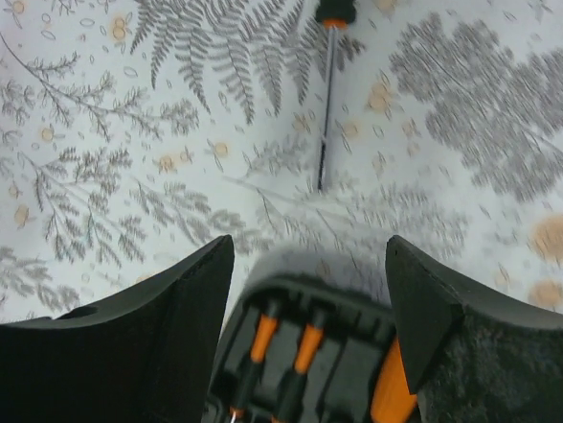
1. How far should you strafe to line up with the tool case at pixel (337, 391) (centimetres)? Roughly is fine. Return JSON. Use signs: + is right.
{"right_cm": 2}
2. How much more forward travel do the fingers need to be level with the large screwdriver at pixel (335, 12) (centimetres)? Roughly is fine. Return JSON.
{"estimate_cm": 13}
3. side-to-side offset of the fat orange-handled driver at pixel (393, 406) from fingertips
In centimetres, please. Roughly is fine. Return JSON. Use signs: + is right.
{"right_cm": 5}
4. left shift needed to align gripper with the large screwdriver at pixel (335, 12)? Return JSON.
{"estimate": false}
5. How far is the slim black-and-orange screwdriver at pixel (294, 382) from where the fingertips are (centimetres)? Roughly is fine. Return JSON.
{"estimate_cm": 14}
